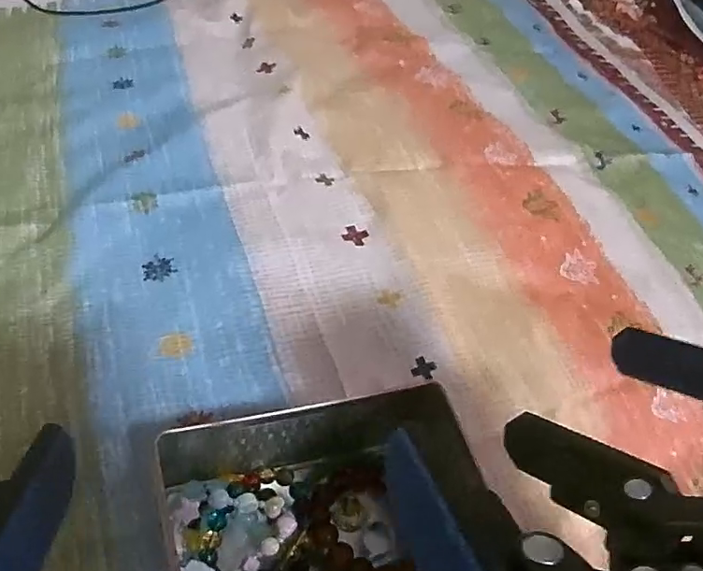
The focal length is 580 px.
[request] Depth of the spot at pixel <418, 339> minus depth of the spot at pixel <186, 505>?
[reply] 10.9 cm.
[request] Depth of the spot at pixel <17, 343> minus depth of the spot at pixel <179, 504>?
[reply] 4.0 cm.
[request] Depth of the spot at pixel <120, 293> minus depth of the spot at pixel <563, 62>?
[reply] -38.8 cm.
